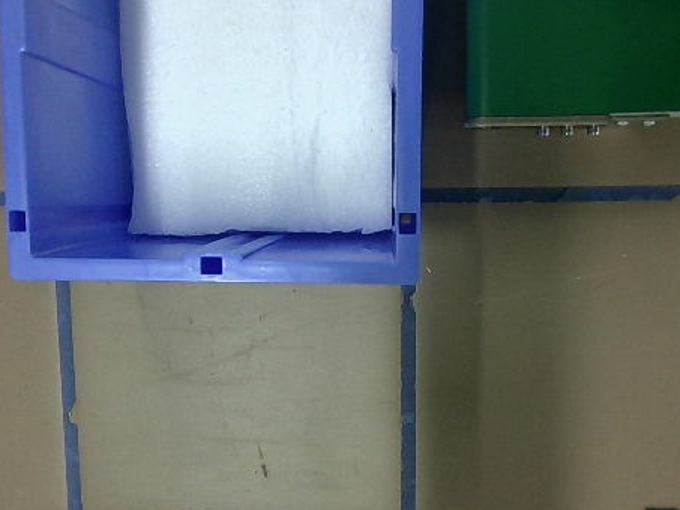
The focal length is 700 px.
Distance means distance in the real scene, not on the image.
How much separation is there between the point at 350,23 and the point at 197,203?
0.15 m

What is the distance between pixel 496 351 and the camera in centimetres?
47.6

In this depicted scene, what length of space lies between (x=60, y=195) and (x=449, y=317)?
25.5cm

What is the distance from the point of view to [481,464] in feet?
1.59

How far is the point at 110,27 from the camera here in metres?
0.43

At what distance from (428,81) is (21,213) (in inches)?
10.24

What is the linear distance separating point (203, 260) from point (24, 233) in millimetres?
89

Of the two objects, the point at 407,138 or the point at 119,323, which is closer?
the point at 407,138

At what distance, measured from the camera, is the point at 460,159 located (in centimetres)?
46.5

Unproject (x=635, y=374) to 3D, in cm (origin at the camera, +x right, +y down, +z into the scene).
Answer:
(20.4, 8.2, 47.0)

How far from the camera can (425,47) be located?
460 millimetres

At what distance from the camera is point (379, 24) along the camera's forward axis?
42.7 cm

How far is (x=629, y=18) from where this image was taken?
381 millimetres

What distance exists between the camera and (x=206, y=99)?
17.28 inches

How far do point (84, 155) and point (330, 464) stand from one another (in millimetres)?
263

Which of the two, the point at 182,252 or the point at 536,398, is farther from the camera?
the point at 536,398

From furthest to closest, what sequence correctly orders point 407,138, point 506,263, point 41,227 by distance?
point 506,263 → point 41,227 → point 407,138

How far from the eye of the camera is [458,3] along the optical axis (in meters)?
0.46

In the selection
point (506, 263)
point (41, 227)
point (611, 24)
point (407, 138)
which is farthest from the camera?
point (506, 263)

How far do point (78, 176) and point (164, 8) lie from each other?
0.396 ft

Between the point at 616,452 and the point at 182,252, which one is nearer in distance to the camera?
the point at 182,252

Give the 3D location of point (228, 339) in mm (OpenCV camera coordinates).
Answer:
(-77, 59, 488)

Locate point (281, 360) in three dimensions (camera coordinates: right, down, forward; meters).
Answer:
(-0.041, 0.074, 0.487)
